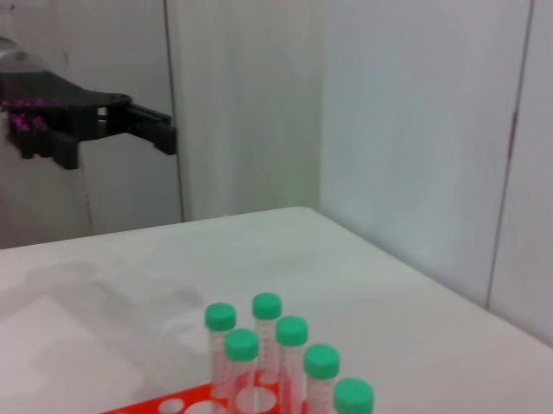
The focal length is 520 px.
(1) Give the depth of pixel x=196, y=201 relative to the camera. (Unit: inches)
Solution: Looks like 60.5 in.
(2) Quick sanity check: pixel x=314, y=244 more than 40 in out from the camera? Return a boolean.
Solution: False
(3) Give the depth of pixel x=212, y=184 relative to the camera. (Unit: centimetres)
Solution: About 139.8 cm from the camera.
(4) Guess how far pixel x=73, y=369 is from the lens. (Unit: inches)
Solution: It's roughly 18.5 in from the lens.
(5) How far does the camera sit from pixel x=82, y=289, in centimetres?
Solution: Looks like 60.9 cm.
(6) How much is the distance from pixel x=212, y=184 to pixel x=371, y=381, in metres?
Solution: ~0.990 m
